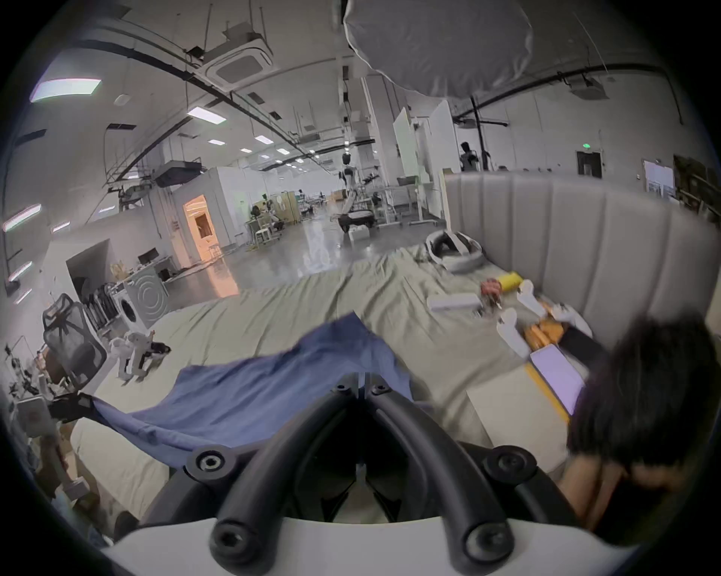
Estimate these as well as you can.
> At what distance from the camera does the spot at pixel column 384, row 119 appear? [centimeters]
450 cm
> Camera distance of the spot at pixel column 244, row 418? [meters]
0.36 m
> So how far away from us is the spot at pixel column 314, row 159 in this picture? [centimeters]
609 cm
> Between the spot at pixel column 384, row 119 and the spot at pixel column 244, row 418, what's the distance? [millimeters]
6378 mm
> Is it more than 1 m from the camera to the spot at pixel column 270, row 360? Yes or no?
no
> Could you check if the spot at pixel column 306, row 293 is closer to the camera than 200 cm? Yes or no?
yes
